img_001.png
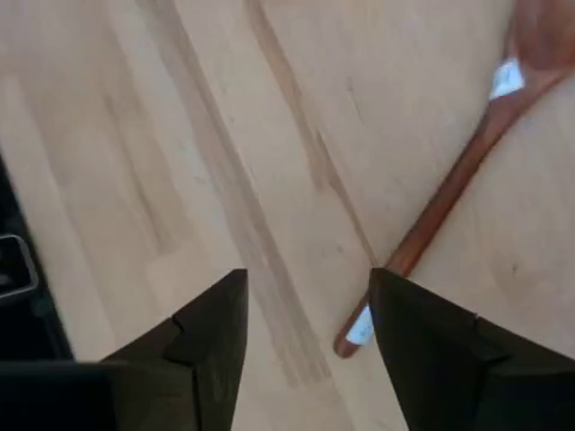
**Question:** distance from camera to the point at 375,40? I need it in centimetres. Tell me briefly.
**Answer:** Somewhere near 19.2 cm.

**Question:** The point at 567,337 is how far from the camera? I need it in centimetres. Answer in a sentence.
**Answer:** That's 17.3 cm.

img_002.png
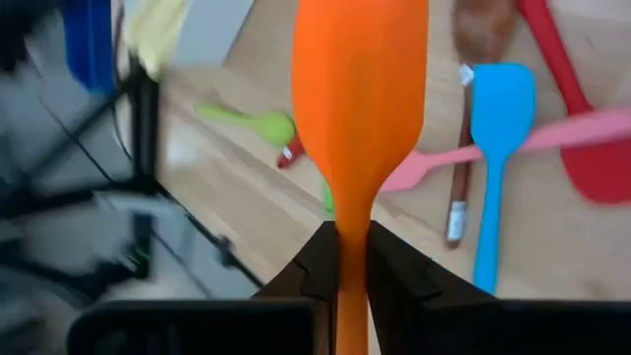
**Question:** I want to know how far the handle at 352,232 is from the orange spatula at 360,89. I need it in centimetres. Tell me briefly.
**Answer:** approx 4.0 cm

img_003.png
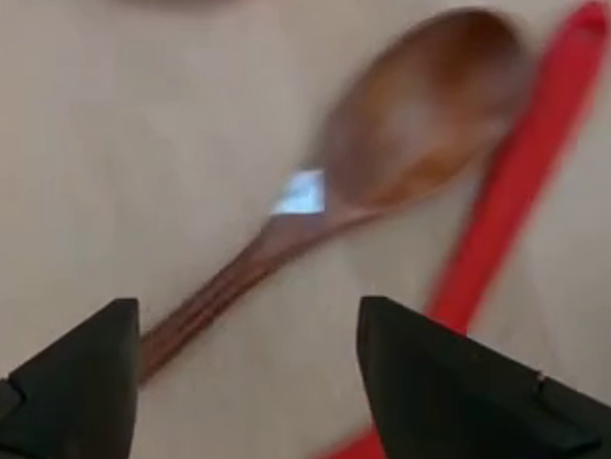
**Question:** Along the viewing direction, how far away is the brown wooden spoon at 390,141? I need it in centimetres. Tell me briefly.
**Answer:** 18.5 cm.

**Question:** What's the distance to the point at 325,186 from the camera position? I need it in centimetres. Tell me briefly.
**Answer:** Roughly 18.5 cm from the viewpoint.

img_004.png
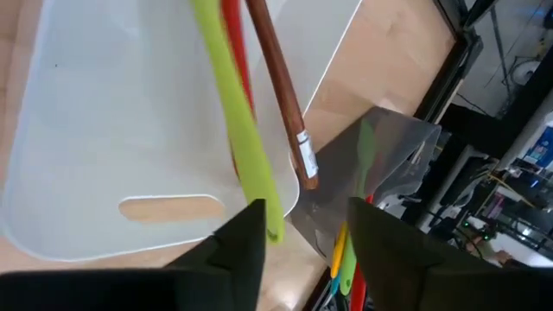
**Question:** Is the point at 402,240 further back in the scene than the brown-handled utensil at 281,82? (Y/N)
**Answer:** N

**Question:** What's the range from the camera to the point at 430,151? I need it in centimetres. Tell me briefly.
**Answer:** Maybe 37.5 cm.

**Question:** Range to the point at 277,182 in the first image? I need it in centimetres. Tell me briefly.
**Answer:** Depth: 21.4 cm.

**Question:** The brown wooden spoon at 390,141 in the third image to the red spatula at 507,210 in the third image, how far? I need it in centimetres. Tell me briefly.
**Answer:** Looks like 3.8 cm.

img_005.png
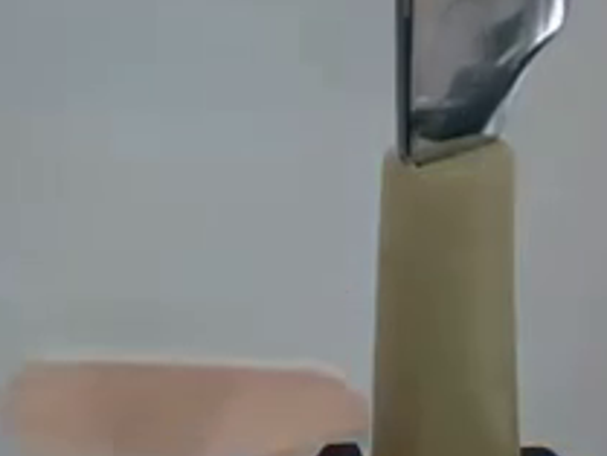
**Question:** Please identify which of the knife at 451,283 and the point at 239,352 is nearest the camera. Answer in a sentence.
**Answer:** It's the knife at 451,283.

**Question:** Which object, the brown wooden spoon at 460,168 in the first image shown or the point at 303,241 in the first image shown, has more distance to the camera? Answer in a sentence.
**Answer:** The point at 303,241 in the first image shown is farther.

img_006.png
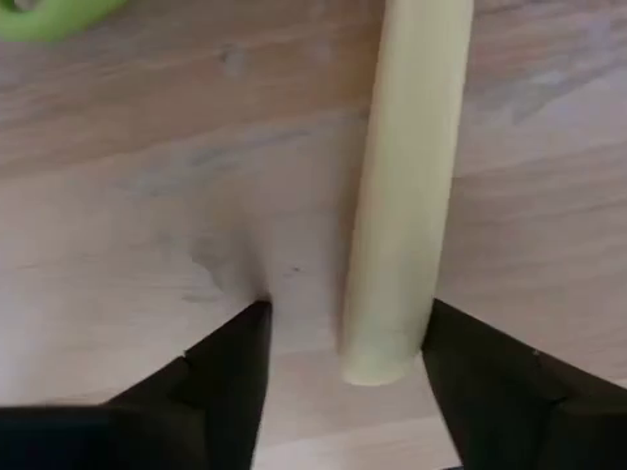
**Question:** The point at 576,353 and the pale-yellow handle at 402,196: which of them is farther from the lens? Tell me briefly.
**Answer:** the point at 576,353

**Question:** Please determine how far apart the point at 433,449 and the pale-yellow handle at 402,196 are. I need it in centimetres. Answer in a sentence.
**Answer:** It comes to 10.3 cm.

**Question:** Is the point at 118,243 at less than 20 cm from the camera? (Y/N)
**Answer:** Y

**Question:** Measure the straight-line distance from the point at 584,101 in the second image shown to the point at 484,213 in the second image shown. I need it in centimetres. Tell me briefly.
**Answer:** Approximately 10.1 cm.

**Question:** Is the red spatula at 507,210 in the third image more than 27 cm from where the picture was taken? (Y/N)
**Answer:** N

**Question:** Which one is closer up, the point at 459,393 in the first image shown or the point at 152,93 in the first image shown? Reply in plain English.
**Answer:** Going with the point at 459,393 in the first image shown.

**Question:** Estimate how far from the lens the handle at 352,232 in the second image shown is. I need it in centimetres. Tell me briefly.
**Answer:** Maybe 9.2 cm.

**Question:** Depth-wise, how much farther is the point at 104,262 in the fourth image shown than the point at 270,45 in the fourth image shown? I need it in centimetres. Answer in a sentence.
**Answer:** It's 5.9 cm deeper.

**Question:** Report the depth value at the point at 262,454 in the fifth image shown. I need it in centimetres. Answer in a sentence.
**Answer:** The point at 262,454 in the fifth image shown sits about 25.7 cm away.

